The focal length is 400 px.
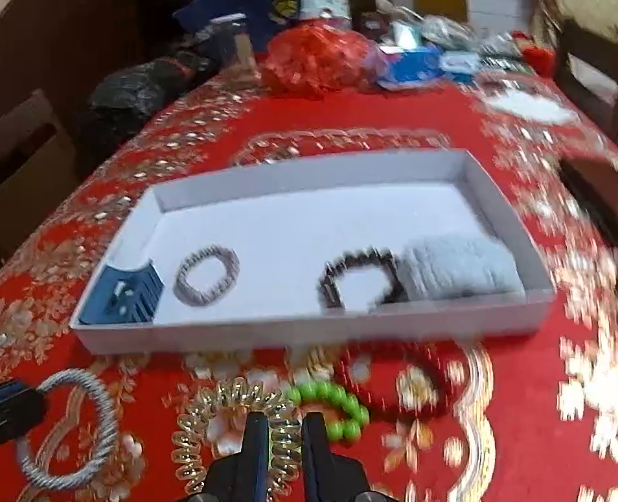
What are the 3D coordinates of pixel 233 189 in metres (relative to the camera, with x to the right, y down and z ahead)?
(-0.078, -0.066, 0.415)

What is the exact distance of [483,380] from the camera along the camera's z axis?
0.216 meters

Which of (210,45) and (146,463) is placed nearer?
(146,463)

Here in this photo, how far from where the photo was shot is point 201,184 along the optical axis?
0.412 m

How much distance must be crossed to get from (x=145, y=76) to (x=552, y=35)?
8.300ft

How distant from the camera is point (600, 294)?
0.255 m

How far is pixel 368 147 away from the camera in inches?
19.39

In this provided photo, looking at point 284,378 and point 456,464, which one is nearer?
point 456,464

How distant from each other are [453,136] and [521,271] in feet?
0.936

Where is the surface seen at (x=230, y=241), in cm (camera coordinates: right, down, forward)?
(-7.0, -0.9, 35.9)

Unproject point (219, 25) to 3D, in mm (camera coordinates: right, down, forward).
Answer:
(-180, -505, 765)

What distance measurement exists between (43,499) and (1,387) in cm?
10.8

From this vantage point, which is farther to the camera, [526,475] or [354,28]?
[354,28]

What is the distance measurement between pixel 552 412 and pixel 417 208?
22.1 cm

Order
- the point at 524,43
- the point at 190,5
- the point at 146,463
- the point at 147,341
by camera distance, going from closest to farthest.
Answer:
the point at 146,463 → the point at 147,341 → the point at 190,5 → the point at 524,43

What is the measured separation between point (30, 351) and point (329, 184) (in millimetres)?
331

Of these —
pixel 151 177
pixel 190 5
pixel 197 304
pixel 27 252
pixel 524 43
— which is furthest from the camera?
pixel 524 43

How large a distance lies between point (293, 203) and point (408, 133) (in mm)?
225

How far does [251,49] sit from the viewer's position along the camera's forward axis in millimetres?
822

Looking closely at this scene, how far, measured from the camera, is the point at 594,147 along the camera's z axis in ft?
1.540

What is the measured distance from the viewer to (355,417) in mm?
202

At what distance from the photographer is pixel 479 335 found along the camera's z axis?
24.1 centimetres

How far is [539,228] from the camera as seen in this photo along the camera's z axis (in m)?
0.326
